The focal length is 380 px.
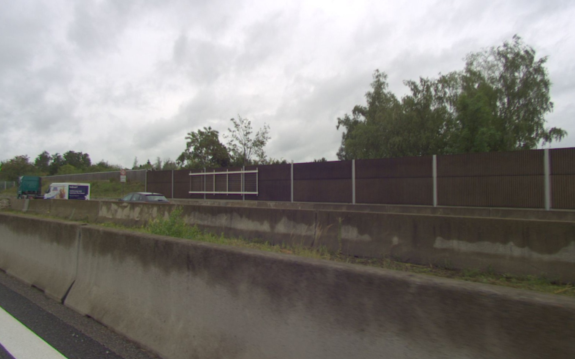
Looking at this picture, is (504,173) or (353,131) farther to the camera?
(353,131)

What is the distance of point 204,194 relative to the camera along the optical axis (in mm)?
39418

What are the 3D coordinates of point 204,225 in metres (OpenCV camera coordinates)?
(-2.60, 1.40, 11.82)

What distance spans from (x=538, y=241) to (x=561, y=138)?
36.2 m

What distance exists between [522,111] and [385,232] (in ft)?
113

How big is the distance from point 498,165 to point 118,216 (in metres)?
20.5

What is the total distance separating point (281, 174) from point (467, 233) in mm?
26211

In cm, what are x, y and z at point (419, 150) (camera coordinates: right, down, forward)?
(1219, -260, 3516)

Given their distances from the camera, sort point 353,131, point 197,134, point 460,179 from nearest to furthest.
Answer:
point 460,179
point 353,131
point 197,134

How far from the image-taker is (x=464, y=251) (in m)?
6.98

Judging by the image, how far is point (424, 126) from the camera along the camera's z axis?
3509 centimetres

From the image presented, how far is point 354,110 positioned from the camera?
42.0m

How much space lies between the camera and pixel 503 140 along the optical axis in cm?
3619

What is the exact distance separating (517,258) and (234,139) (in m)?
54.9

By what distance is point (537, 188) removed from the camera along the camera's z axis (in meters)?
21.0

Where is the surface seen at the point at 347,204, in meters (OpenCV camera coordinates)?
(4.49, 1.88, 28.71)

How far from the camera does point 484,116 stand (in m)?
31.3

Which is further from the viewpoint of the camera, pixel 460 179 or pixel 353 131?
pixel 353 131

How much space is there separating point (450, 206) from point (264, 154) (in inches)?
1373

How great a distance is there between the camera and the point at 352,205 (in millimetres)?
26378

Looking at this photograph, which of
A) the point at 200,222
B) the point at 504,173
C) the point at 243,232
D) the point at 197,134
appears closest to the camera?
the point at 243,232

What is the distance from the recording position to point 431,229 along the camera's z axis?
292 inches

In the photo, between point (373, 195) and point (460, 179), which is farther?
point (373, 195)
